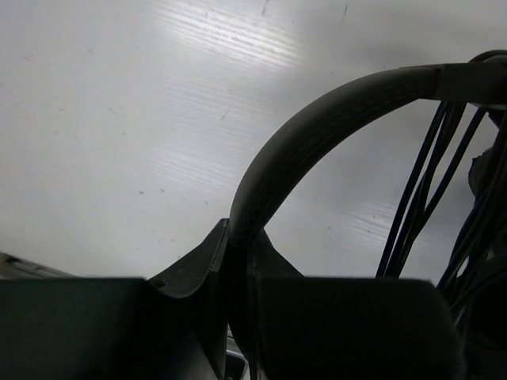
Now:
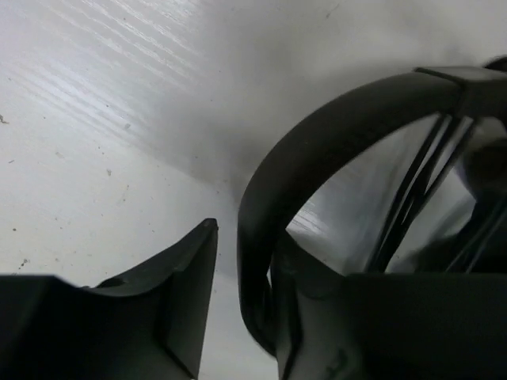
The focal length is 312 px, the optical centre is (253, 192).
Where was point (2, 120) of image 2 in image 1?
[162, 190]
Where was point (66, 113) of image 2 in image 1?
[184, 180]
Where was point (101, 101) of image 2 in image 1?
[196, 172]
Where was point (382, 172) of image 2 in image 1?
[334, 169]
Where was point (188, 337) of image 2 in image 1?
on the gripper
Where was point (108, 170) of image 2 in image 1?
[205, 201]
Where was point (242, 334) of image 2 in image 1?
hidden
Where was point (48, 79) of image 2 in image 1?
[176, 169]
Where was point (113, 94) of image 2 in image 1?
[200, 168]
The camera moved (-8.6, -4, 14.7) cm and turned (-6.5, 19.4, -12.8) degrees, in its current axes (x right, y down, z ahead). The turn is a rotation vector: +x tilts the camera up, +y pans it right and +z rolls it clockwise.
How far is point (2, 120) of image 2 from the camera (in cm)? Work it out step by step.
In image 1: (162, 190)
Lens distortion: small
Corrected for the turn = (162, 190) rotated by (6.5, -19.4, 12.8) degrees = (36, 113)
Disparity in x = 36 - 2 = 34 px
Pixels from centre = 36 - 253 = -217 px
Depth = (focal length · move right - pixels from centre · move ahead) / disparity = (312 · (-8.6) - (-217) · 14.7) / 34 = (-2683.2 - (-3189.9)) / 34 = 506.7 / 34 = 14.9 cm
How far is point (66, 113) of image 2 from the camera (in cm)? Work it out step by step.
In image 1: (184, 180)
Lens distortion: small
Corrected for the turn = (184, 180) rotated by (6.5, -19.4, 12.8) degrees = (68, 109)
Disparity in y = 109 - 113 = -4 px, too small to triangulate
Estimated depth ≈ 14.1 cm
